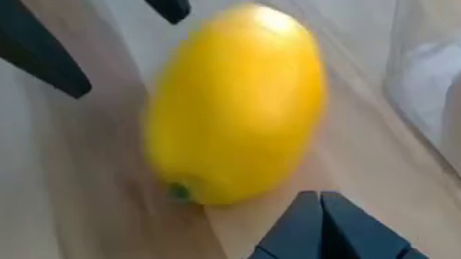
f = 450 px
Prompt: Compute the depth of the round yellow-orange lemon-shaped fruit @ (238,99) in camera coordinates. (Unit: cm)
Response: Close to 11.8 centimeters.

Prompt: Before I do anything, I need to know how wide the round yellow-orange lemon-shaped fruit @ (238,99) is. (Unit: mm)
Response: About 47 millimeters, judging by the image.

